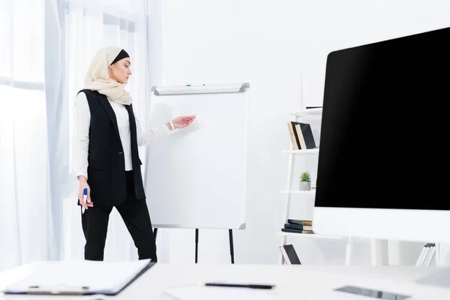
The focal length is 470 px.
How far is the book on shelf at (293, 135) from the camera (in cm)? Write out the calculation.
Endpoints: (290, 121), (295, 150)
Actual span ~ 18.9 cm
Span in pixels = sqrt((295 - 290)**2 + (150 - 121)**2) = 29 px
Distance from the camera = focal length * actual span / span in pixels = 470 * 18.9 / 29 = 306.3 cm
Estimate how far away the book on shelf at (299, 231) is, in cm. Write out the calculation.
Endpoints: (281, 230), (313, 232)
Actual span ~ 21.0 cm
Span in pixels = sqrt((313 - 281)**2 + (232 - 230)**2) = 32 px
Distance from the camera = focal length * actual span / span in pixels = 470 * 21.0 / 32 = 308.4 cm
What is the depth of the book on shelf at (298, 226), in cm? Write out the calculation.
Endpoints: (284, 225), (312, 228)
Actual span ~ 18.1 cm
Span in pixels = sqrt((312 - 284)**2 + (228 - 225)**2) = 28 px
Distance from the camera = focal length * actual span / span in pixels = 470 * 18.1 / 28 = 303.8 cm
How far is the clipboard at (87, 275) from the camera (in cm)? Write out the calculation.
Endpoints: (3, 291), (154, 262)
Actual span ~ 24.2 cm
Span in pixels = sqrt((154 - 3)**2 + (291 - 262)**2) = 154 px
Distance from the camera = focal length * actual span / span in pixels = 470 * 24.2 / 154 = 73.9 cm
